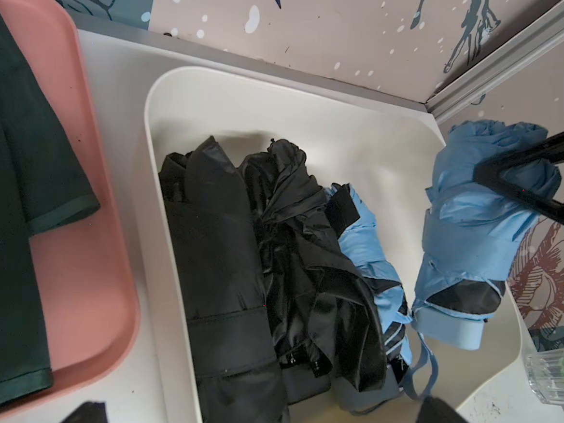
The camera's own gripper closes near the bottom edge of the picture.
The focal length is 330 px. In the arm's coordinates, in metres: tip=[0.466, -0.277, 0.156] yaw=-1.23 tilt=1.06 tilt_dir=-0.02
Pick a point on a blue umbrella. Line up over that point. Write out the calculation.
Blue umbrella: at (467, 217)
Going straight down, the gripper lands at: (187, 413)
Offset right in the image: about 0.187 m
Offset up in the image: about 0.123 m
Image right, in the arm's axes = (cos(yaw), sin(yaw)) = (cos(-1.23), sin(-1.23)) = (0.334, -0.942)
Image up, in the arm's axes = (-sin(yaw), cos(yaw)) = (0.942, 0.334)
Move = offset right * image right + offset up * image up = 0.187 * (0.334, -0.942) + 0.123 * (0.942, 0.334) = (0.178, -0.135) m
Target = tip + move = (0.466, -0.277) + (0.178, -0.135) = (0.644, -0.412) m
Distance to move = sqrt(0.178^2 + (-0.135)^2) = 0.223 m
Lined up to begin with (within 0.02 m)? 0.223 >= 0.02, so no
